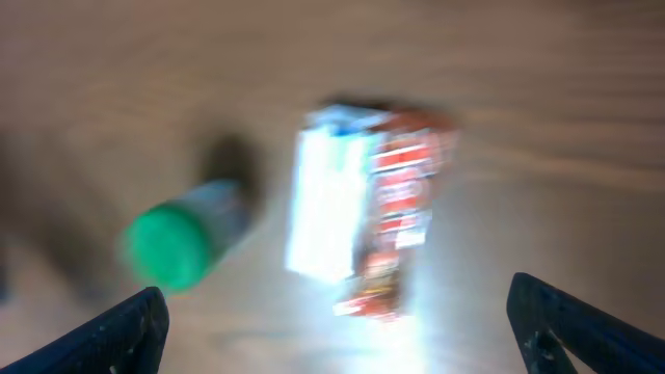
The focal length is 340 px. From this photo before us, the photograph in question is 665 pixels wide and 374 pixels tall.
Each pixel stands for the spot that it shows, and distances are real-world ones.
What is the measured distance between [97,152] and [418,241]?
0.323m

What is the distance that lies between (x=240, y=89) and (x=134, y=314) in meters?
0.229

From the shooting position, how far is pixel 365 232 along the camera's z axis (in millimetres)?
266

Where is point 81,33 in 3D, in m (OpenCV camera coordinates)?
(-0.225, -0.138, 0.303)

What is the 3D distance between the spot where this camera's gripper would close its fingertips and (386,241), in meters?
0.178

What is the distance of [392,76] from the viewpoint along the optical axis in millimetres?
247

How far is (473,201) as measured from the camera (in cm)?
25.7

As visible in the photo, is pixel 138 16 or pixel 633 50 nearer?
pixel 633 50

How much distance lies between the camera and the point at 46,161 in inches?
14.12

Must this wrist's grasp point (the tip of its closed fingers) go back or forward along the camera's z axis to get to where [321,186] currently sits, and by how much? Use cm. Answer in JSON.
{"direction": "forward", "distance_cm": 16.7}

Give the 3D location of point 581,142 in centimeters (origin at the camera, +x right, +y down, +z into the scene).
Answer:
(17.2, -2.9, 22.8)

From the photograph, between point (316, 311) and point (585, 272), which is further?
point (316, 311)

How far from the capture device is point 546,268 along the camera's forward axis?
0.841ft

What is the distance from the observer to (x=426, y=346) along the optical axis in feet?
0.994

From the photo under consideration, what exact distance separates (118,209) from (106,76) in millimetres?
134

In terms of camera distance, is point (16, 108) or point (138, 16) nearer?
point (138, 16)

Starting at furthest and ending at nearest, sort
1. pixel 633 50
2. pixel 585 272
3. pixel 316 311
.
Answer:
pixel 316 311 → pixel 585 272 → pixel 633 50

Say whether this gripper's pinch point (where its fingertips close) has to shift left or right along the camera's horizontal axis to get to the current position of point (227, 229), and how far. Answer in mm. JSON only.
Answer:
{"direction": "left", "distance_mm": 84}

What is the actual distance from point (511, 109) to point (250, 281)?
0.891 feet

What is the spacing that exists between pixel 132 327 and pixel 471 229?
0.242 metres

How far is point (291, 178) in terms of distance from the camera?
290 millimetres

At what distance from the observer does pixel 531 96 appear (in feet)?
0.746

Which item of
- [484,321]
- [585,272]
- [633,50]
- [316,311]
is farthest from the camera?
[316,311]

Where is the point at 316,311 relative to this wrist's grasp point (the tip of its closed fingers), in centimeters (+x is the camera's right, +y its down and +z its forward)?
(-1.2, 8.6, 22.8)

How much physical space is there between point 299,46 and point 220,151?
115 mm

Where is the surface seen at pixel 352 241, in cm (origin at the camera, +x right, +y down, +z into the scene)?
(1.9, 4.5, 26.9)

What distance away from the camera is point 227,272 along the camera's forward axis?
1.111 ft
